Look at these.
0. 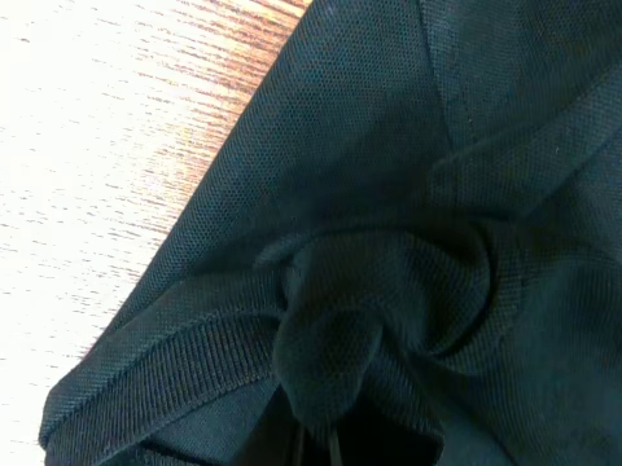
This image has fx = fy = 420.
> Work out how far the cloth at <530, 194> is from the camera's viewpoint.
114 mm
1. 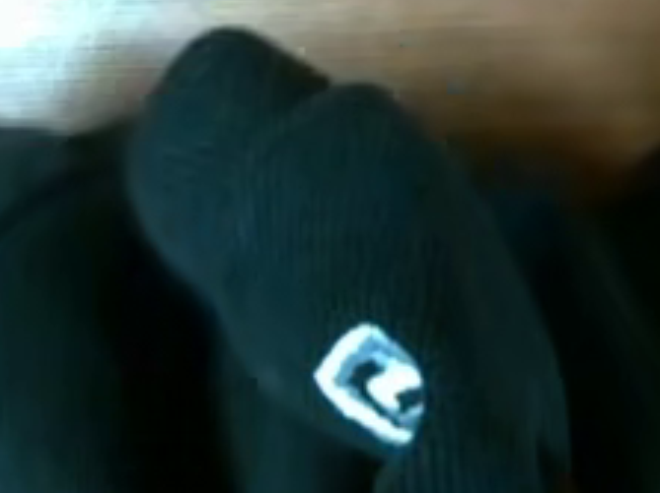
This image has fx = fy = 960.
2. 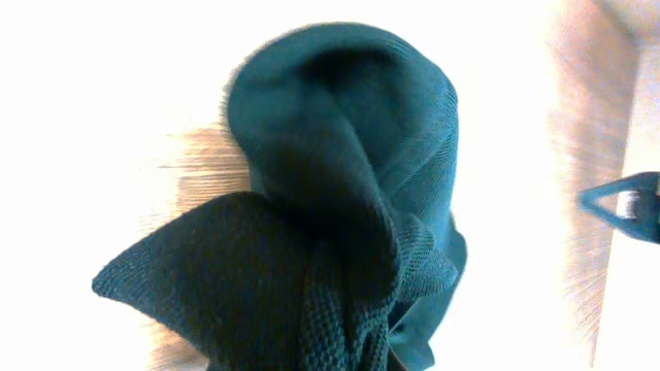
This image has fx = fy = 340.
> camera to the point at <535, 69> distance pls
396 mm
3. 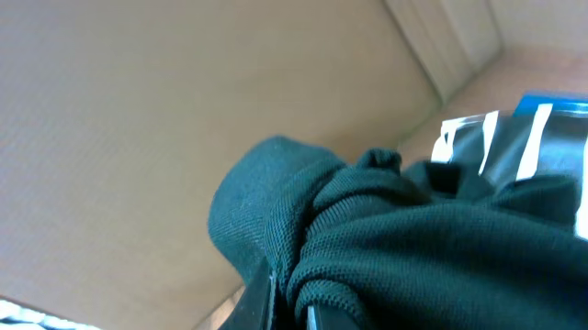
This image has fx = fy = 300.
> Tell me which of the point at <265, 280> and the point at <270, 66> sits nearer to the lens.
the point at <265, 280>
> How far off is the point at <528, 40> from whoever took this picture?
395 mm
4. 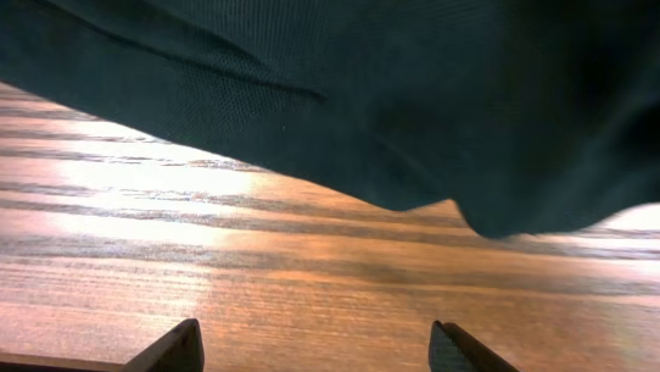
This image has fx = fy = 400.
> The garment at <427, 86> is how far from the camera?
104 mm
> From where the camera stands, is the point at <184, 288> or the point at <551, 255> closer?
the point at <551, 255>
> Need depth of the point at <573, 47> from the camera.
96 mm
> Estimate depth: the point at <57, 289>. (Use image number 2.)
144 mm
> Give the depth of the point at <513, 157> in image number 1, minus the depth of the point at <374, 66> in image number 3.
-178 mm
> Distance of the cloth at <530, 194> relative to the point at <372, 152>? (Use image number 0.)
47 mm
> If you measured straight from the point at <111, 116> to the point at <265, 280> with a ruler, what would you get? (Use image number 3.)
378 mm
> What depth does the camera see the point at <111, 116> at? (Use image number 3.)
368 mm
